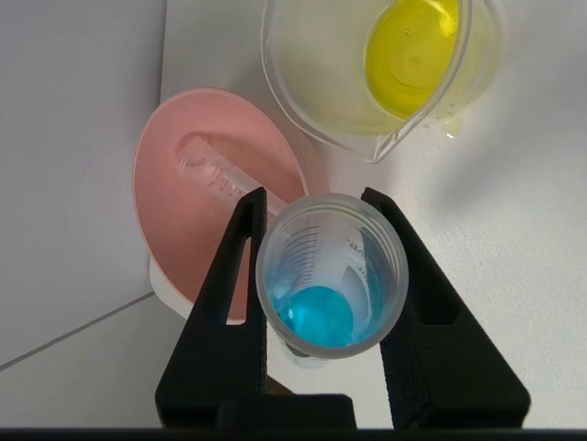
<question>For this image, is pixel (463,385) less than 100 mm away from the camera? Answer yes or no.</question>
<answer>yes</answer>
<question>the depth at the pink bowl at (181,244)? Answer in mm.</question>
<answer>302 mm or so.</answer>
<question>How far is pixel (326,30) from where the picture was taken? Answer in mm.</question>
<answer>About 256 mm from the camera.</answer>
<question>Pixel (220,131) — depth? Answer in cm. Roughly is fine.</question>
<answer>That's 29 cm.</answer>
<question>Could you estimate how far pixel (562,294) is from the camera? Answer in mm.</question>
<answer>228 mm from the camera.</answer>
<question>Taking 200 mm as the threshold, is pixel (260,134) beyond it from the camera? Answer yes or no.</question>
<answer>yes</answer>
